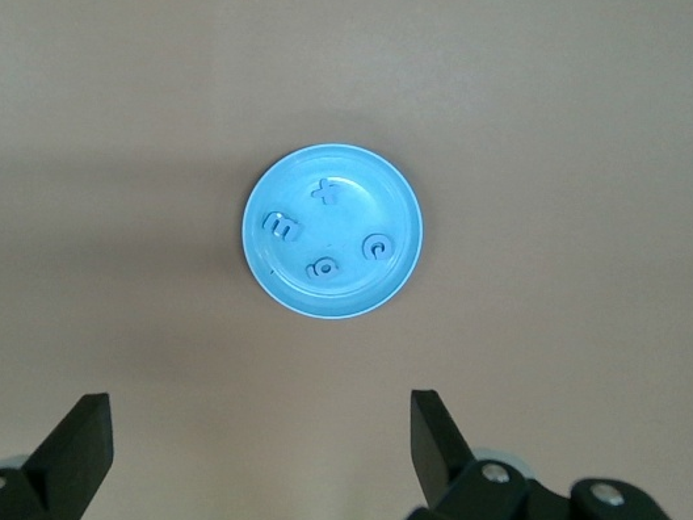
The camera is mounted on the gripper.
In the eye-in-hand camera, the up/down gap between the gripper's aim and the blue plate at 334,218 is 0.7 centimeters up.
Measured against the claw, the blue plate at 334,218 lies right.
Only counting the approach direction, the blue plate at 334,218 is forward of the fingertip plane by 41.7 centimeters.
